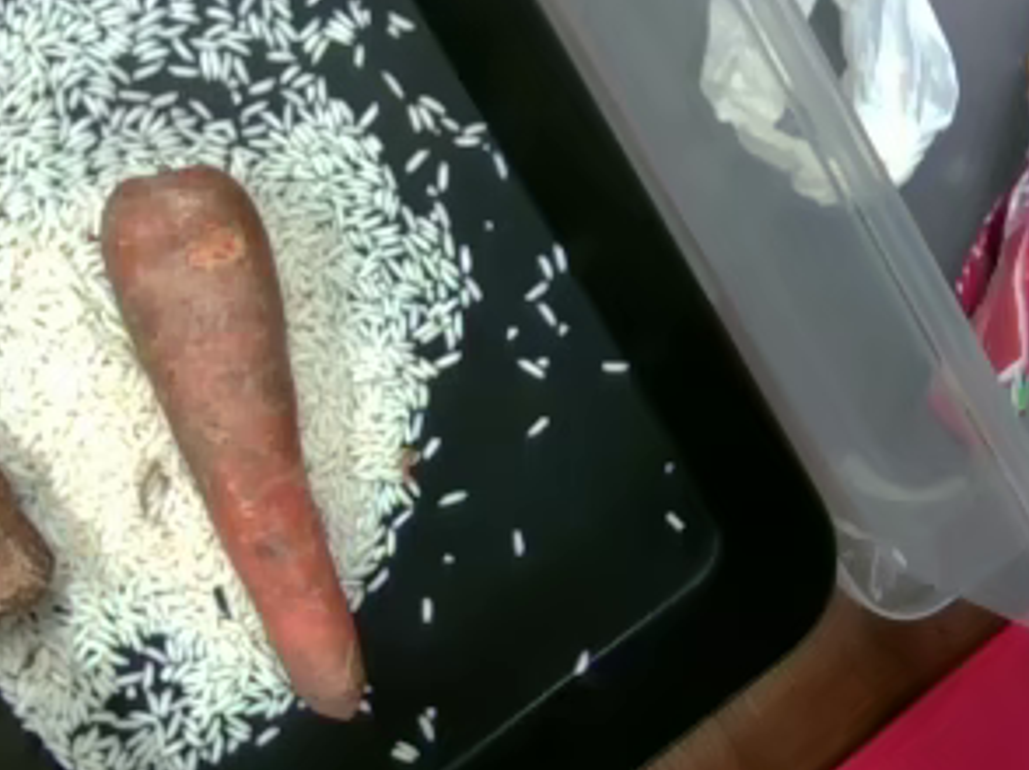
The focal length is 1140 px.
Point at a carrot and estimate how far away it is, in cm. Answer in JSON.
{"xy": [183, 232], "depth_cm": 22.7}
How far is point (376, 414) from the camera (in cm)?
27.3
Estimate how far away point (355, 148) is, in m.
0.269
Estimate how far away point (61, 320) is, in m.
0.250
